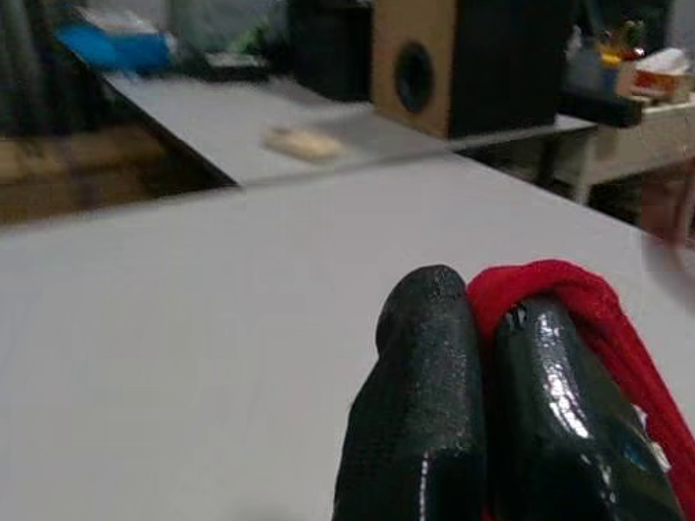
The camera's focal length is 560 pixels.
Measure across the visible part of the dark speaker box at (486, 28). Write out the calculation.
Physical size ≈ 32.3 cm
Edges: (375, 24), (569, 31)
Size in pixels = sqrt((569 - 375)^2 + (31 - 24)^2) = 194 px
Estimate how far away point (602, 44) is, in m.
1.136
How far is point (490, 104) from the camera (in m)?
0.892
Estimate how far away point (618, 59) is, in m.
1.120
